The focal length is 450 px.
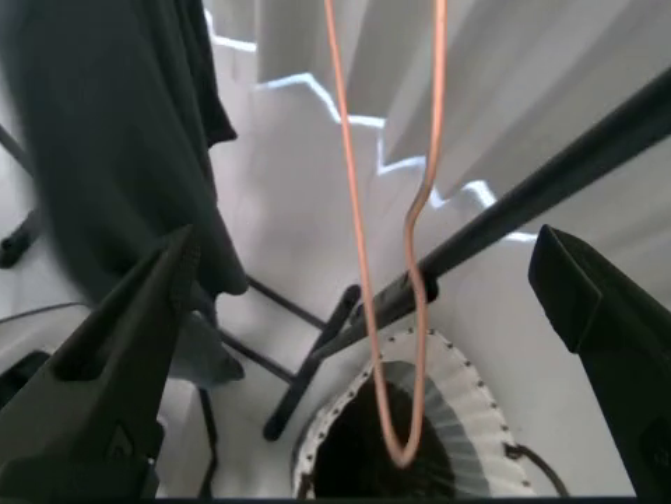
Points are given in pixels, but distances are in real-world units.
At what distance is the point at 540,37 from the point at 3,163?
1212 mm

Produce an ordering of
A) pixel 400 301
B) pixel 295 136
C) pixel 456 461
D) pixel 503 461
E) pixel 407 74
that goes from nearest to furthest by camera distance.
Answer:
1. pixel 400 301
2. pixel 503 461
3. pixel 456 461
4. pixel 407 74
5. pixel 295 136

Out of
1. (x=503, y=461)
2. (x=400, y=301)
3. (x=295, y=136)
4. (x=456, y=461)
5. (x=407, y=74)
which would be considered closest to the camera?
(x=400, y=301)

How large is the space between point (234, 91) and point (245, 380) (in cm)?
76.9

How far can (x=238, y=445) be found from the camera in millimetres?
1000

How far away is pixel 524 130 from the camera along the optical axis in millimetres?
959

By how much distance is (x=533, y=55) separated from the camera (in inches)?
31.39

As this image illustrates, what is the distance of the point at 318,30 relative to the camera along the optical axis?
1.094 m

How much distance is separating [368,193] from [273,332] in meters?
0.457

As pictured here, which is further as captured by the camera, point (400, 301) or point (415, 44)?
point (415, 44)

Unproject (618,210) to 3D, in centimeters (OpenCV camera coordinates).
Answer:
(63.2, -9.2, 100.2)

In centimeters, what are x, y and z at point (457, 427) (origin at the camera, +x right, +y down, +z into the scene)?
(21.6, 31.0, 79.5)

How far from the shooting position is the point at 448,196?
124.6cm

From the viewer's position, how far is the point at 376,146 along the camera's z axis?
1.287m

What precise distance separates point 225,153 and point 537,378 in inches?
39.48

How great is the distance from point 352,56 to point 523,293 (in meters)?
0.757

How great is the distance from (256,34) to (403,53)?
41.8 cm

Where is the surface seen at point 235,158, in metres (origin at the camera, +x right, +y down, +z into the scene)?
(-0.264, -0.245, 1.190)

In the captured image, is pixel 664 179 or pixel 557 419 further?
pixel 557 419

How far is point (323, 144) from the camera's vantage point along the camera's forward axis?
124.8 centimetres

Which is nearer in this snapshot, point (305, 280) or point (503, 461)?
point (503, 461)

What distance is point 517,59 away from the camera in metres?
0.820

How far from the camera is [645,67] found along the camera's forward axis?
71.6 centimetres
